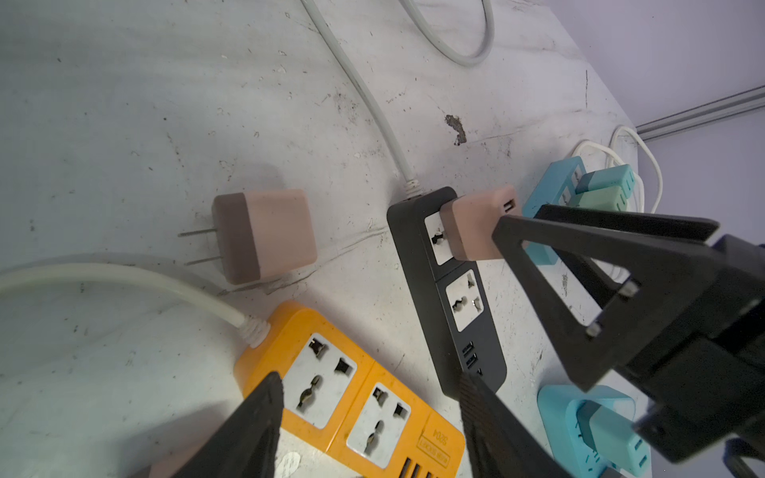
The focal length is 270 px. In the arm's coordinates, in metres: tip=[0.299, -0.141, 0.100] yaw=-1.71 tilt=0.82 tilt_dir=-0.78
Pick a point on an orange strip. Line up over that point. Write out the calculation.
Orange strip: pixel (331, 393)
Going straight down, the gripper lands at: (317, 355)
Offset right in the picture ≈ 0.009 m
Offset up in the picture ≈ -0.019 m
Picture right, in the arm's axes = (cos(yaw), sin(yaw)) = (cos(-1.71), sin(-1.71)) = (-0.139, -0.990)
Picture up, in the arm's axes = (-sin(yaw), cos(yaw)) = (0.990, -0.139)
Move = offset right · picture right + offset up · picture up = 0.009 · (-0.139, -0.990) + (-0.019) · (0.990, -0.139) = (-0.020, -0.006) m
New position = tip + move = (0.299, -0.141) + (-0.020, -0.006) = (0.279, -0.147) m
Length of the move = √((-0.020)² + (-0.006)²) = 0.021 m
Lined up already (within 0.02 m)? 0.021 ≥ 0.02, so no
